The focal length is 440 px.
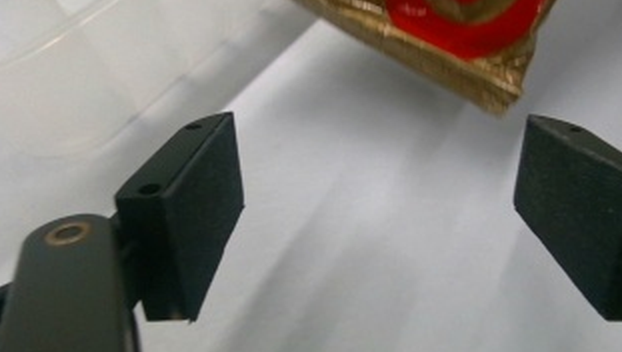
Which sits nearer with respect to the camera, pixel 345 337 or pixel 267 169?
pixel 345 337

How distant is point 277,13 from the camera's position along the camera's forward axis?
0.642 ft

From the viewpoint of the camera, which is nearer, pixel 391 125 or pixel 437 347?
pixel 437 347

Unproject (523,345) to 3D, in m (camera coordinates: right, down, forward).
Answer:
(0.059, 0.047, 0.117)

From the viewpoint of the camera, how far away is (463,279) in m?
0.128

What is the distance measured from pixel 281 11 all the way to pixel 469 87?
10.7cm

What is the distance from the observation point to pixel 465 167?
0.486ft

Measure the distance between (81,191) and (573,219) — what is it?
0.481ft

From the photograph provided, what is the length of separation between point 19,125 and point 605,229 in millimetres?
152

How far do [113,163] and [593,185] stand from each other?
0.146 meters

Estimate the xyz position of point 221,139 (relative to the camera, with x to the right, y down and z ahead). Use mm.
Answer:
(-19, -8, 95)

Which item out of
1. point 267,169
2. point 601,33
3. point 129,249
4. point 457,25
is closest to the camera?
point 129,249

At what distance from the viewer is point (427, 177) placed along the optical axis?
0.147 meters

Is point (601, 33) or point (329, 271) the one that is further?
point (601, 33)

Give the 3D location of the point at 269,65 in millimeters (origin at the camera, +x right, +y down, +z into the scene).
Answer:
(-17, -46, 179)

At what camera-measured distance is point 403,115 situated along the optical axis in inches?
6.37

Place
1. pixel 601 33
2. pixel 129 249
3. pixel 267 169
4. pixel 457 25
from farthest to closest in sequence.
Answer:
pixel 601 33 > pixel 267 169 > pixel 457 25 > pixel 129 249

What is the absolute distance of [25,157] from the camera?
6.37 inches

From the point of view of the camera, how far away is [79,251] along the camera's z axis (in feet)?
0.225

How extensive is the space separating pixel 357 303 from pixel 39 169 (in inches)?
4.66

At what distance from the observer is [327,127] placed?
0.528 ft

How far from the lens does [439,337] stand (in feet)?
0.394

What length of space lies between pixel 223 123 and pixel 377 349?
0.074 metres
